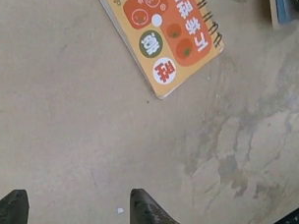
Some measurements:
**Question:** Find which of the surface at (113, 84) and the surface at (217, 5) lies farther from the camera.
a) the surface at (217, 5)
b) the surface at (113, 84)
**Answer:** a

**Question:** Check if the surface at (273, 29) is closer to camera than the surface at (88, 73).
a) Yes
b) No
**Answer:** b

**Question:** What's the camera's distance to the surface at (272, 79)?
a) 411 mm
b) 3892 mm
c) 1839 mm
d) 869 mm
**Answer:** a

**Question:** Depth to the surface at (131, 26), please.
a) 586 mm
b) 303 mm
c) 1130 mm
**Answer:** b

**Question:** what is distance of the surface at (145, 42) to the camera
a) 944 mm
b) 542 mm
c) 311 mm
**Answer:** c

